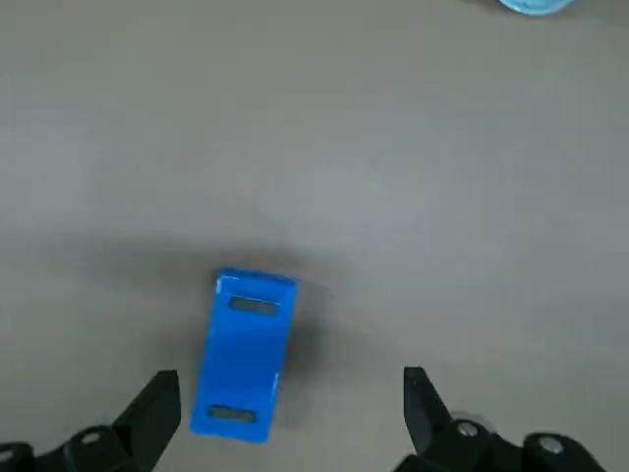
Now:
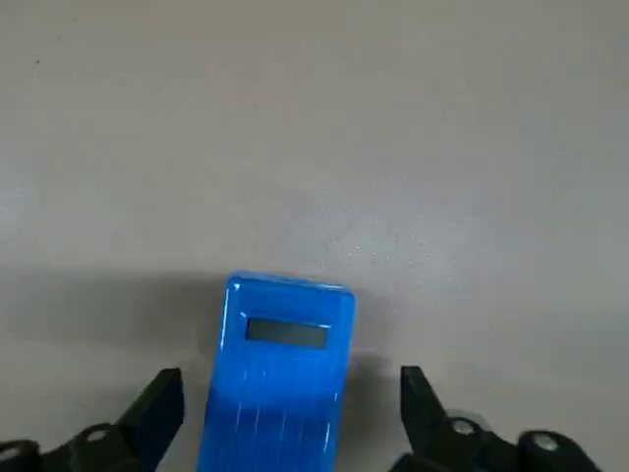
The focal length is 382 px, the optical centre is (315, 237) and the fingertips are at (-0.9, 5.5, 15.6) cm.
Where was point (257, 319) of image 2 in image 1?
[237, 297]
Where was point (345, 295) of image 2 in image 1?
[290, 285]
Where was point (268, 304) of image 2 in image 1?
[243, 290]
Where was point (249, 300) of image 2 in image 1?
[231, 287]
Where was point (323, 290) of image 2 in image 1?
[277, 282]
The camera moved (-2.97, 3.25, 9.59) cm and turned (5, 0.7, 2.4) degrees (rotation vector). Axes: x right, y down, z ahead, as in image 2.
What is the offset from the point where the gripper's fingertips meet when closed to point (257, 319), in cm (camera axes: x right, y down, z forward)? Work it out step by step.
Match in image 1: (237, 297)
Lens distortion: small
Without the rotation = (237, 297) rotated by (-5, -0.7, -2.4) degrees = (234, 335)
Shift in x = 234 − 257 = -23 px
Pixels from centre = 234 − 315 = -81 px
Depth = (focal length × move right − pixels from centre × move ahead) / shift = (382 × (-2.97) − (-81) × 9.59) / (-23) = (-1134.54 − (-776.79)) / (-23) = -357.75 / (-23) = 15.6 cm
Right of the camera = (x − centre x) × depth / focal length = (257 − 315) × 15.6 / 382 = -2.4 cm
Down from the camera = (y − centre y) × depth / focal length = (319 − 237) × 15.6 / 382 = 3.3 cm
From the fingertips = (right, down, depth) − fingertips = (-2.4, 3.3, 15.6) − (-0.9, 5.5, 15.6) = (-1.5, -2.2, 0.0) cm
Between the fingers? no
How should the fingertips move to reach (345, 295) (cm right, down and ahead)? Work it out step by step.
Match in image 1: (290, 285)
Lens distortion: small
Without the rotation = (290, 285) rotated by (-5, -0.7, -2.4) degrees = (288, 321)
Shift in x = 288 − 345 = -57 px
Pixels from centre = 288 − 315 = -27 px
Depth = (focal length × move right − pixels from centre × move ahead) / shift = (382 × (-2.97) − (-27) × 9.59) / (-57) = (-1134.54 − (-258.93)) / (-57) = -875.61 / (-57) = 15.4 cm
Right of the camera = (x − centre x) × depth / focal length = (345 − 315) × 15.4 / 382 = 1.2 cm
Down from the camera = (y − centre y) × depth / focal length = (295 − 237) × 15.4 / 382 = 2.3 cm
From the fingertips = (right, down, depth) − fingertips = (1.2, 2.3, 15.4) − (-0.9, 5.5, 15.6) = (2.1, -3.2, -0.2) cm
Between the fingers? no
